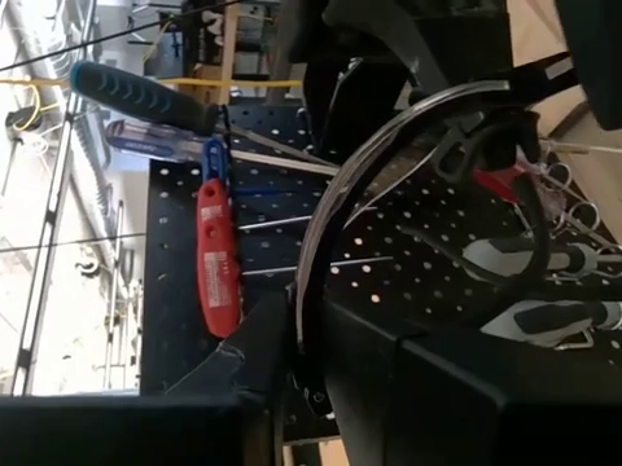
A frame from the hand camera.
Q: Going by the photo, to move the peg board at pixel (414, 285) to where the red handle at pixel (218, 267) is, would you go right or left?
A: Left
Q: Is the red handle at pixel (218, 267) narrow enough to fit between gripper fingers that open to 0.01 m?
A: No
